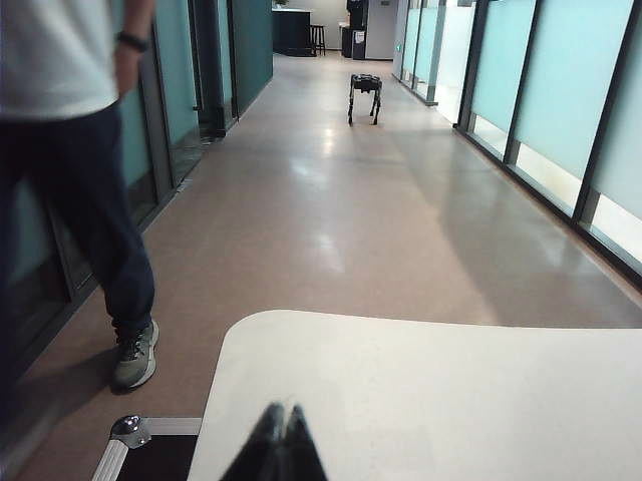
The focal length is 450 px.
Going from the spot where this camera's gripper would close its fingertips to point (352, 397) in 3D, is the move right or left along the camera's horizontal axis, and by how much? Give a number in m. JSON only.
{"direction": "right", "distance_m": 0.027}

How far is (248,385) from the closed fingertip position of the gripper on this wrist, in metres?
0.27

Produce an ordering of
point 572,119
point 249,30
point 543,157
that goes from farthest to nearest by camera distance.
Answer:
point 249,30 → point 543,157 → point 572,119

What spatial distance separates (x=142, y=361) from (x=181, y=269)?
664 millimetres

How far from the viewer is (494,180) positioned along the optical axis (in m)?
3.35

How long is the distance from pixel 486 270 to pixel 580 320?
45.4 centimetres

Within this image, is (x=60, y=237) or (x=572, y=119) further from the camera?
(x=572, y=119)

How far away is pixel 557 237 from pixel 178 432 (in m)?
2.37

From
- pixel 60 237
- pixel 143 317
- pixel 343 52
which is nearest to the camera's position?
pixel 143 317

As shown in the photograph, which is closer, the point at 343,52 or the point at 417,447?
the point at 417,447

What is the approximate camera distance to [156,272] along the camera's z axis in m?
2.02

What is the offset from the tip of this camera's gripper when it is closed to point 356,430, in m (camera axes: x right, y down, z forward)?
(0.028, 0.092, 0.221)

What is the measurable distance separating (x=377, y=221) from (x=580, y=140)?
4.035 ft

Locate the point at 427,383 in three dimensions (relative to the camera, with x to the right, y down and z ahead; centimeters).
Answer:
(7.7, 11.2, 36.0)

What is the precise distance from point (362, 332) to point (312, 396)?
90 millimetres

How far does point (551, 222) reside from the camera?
2.67m

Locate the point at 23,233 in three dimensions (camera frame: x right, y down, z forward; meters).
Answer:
(-0.965, -0.025, 1.443)

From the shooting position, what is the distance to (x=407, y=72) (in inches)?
261.78

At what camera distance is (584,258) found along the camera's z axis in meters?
2.27

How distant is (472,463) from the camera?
29.6 centimetres

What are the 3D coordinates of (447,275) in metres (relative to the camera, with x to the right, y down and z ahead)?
(0.539, 0.151, 2.074)

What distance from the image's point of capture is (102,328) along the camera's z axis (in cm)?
163.9

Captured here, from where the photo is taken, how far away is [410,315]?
178.1cm

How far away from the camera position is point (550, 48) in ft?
9.74

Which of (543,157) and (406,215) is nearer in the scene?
(406,215)

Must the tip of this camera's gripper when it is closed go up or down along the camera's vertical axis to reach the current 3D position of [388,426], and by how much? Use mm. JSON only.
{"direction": "down", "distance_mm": 91}

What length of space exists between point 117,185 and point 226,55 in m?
3.62
